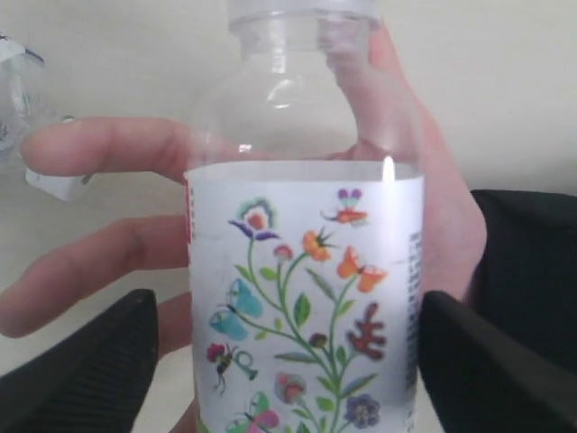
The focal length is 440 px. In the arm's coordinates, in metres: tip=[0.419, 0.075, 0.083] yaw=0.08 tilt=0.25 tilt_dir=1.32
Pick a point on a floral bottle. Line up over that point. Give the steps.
Floral bottle: pixel (305, 182)
Going straight down, the gripper lands at: (284, 317)
Offset right in the image: about 0.000 m
Offset up in the image: about 0.038 m
Image right, in the arm's axes = (cos(yaw), sin(yaw)) = (cos(0.08), sin(0.08)) = (0.997, 0.080)
Image up, in the arm's axes = (-sin(yaw), cos(yaw)) = (-0.080, 0.997)
Move = offset right * image right + offset up * image up = 0.000 * (0.997, 0.080) + 0.038 * (-0.080, 0.997) = (-0.003, 0.038) m
New position = tip + move = (0.419, 0.075) + (-0.003, 0.038) = (0.416, 0.113) m
Length of the move = sqrt((-0.003)^2 + 0.038^2) = 0.038 m
Lined up to begin with (within 0.02 m)? 0.038 >= 0.02, so no
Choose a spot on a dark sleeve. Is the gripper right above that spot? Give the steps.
Dark sleeve: pixel (527, 271)
Going straight down, the gripper lands at: (284, 317)
Offset right in the image: about 0.086 m
Offset up in the image: about 0.005 m
Image right, in the arm's axes = (cos(yaw), sin(yaw)) = (cos(0.08), sin(0.08)) = (0.997, 0.080)
Image up, in the arm's axes = (-sin(yaw), cos(yaw)) = (-0.080, 0.997)
Move = offset right * image right + offset up * image up = 0.086 * (0.997, 0.080) + 0.005 * (-0.080, 0.997) = (0.085, 0.012) m
New position = tip + move = (0.419, 0.075) + (0.085, 0.012) = (0.504, 0.087) m
Length of the move = sqrt(0.085^2 + 0.012^2) = 0.086 m
Lined up (within 0.02 m)? 0.086 >= 0.02, so no
